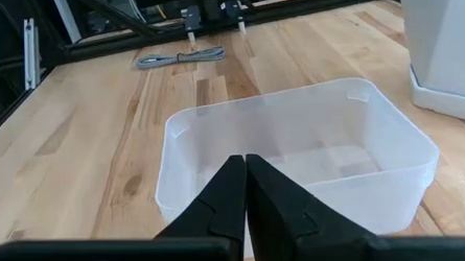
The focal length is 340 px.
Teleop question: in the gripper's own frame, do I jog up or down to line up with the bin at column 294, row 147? Down.
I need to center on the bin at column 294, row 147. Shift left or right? Right.
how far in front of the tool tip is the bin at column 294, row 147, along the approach 222 mm.
